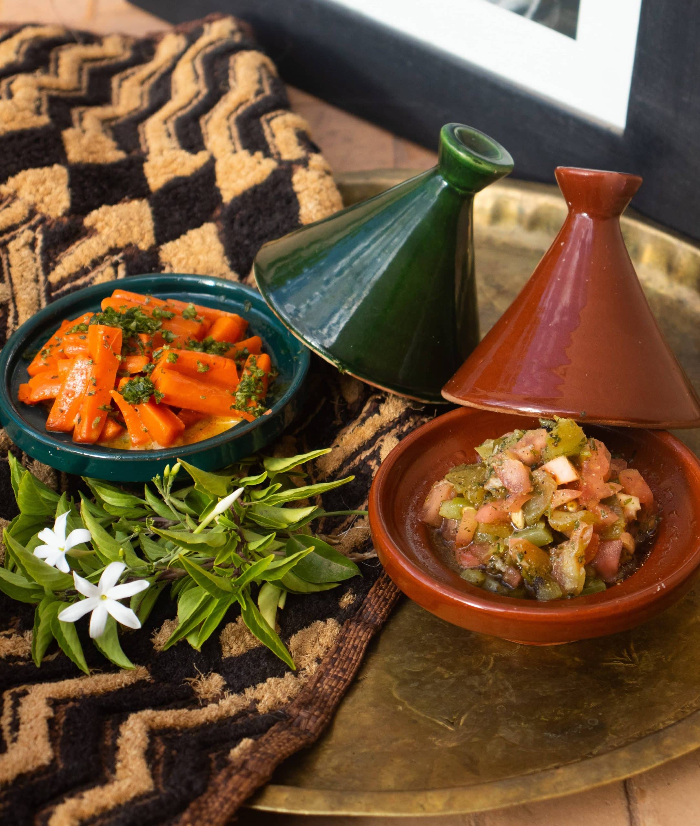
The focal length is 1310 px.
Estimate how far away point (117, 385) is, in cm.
60.4
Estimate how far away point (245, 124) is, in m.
0.787
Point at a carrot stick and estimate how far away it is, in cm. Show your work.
Position in the image: (173, 305)
Opposite edges: (111, 293), (239, 316)
Apparent size = √((239 − 111)² + (316 − 293)²) = 130 px
True size ≈ 6.5 cm
Distance from the camera = focal length × true size / apparent size = 1310 × 6.5 / 130 = 65.5 cm
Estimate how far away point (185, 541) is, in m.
0.533
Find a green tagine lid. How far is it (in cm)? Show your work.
Position in the image: (390, 274)
Opposite edges: (325, 358), (494, 140)
Apparent size = √((494 − 325)² + (358 − 140)²) = 276 px
True size ≈ 12.9 cm
Distance from the camera = focal length × true size / apparent size = 1310 × 12.9 / 276 = 61.2 cm
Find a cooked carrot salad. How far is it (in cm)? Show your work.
Position in the image: (149, 374)
Opposite edges: (21, 384), (271, 367)
Apparent size = √((271 − 21)² + (384 − 367)²) = 251 px
True size ≈ 11.6 cm
Distance from the camera = focal length × true size / apparent size = 1310 × 11.6 / 251 = 60.5 cm
